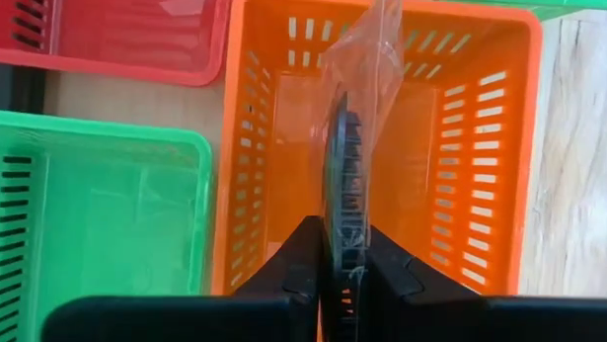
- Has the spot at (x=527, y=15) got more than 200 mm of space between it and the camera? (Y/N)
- N
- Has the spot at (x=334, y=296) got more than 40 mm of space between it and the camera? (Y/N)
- Y
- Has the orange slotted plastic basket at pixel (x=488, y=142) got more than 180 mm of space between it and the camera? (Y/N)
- N
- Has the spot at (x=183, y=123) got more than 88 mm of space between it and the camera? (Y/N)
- Y
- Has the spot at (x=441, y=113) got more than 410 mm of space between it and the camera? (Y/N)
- N
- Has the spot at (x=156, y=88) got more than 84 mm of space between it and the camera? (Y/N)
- Y
